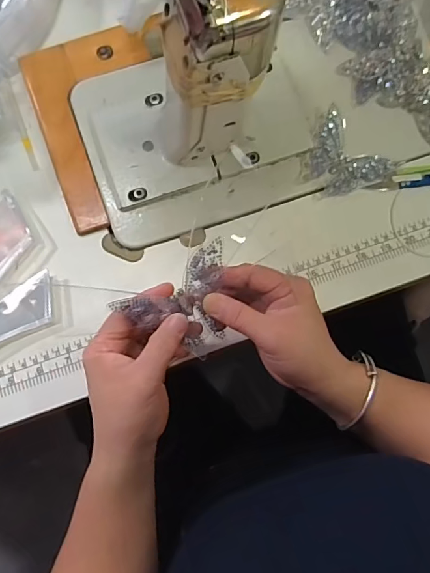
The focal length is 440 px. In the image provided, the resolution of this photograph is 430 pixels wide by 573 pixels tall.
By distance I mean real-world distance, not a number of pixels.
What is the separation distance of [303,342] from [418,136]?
0.268 metres

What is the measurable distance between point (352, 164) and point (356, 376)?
21.2 centimetres

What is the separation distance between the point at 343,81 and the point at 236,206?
0.169 metres

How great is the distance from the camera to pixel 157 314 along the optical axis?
0.332 meters

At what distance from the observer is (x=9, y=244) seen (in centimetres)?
41.2

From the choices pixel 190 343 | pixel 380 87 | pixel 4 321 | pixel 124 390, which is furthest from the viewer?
pixel 380 87

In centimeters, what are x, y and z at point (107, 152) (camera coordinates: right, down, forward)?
(-10.1, -12.7, 41.8)

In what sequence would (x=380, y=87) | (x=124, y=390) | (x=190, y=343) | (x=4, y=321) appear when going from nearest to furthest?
1. (x=124, y=390)
2. (x=190, y=343)
3. (x=4, y=321)
4. (x=380, y=87)

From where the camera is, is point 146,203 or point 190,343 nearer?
point 190,343

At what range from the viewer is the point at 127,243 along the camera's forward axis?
1.379 feet

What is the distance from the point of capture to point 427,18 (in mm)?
450

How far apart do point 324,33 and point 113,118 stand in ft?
0.750

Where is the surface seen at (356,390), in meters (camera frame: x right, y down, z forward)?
(0.106, 0.078, 0.332)

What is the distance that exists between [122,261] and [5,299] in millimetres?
110

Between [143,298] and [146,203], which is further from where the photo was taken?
[146,203]

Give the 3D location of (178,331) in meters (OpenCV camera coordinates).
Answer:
(-0.026, 0.033, 0.322)

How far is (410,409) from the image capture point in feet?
1.135

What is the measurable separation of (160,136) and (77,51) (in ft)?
0.417

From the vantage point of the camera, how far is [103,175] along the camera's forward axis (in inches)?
16.71

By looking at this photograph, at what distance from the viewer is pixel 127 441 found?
0.313 m

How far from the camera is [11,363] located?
0.391m

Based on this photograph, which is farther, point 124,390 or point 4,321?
point 4,321

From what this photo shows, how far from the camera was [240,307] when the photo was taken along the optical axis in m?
0.328
